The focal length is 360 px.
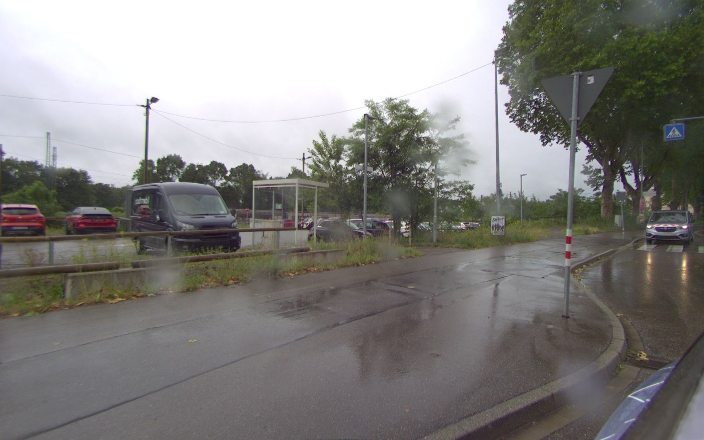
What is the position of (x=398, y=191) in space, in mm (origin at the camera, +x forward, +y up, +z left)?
(16990, 1070, -2376)

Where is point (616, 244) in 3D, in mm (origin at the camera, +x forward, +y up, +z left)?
(17914, -1336, -13274)

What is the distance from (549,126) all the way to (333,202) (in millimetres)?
29859

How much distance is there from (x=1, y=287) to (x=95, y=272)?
141 centimetres

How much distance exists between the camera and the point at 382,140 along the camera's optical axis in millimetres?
15782

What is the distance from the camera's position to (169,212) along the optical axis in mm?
10613

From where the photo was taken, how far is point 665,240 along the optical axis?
20.3 metres

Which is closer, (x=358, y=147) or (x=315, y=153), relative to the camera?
(x=358, y=147)

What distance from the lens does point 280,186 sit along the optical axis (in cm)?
1492

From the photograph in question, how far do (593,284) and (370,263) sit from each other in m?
4.91

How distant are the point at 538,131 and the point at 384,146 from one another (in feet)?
97.3

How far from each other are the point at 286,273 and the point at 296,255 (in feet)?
3.27

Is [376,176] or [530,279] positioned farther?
[376,176]

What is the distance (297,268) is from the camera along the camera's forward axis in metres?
7.77

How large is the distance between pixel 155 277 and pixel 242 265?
59.1 inches

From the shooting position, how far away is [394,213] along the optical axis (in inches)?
716

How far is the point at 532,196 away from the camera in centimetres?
5090

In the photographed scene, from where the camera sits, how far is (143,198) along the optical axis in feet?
40.2

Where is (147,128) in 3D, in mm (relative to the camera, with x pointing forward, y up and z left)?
(24011, 5572, 13172)

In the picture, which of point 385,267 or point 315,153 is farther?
point 315,153

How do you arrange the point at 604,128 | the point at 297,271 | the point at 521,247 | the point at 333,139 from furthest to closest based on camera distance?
the point at 604,128
the point at 333,139
the point at 521,247
the point at 297,271

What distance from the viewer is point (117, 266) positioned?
6105mm

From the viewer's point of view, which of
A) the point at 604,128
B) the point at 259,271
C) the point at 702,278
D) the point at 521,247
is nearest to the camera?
the point at 259,271
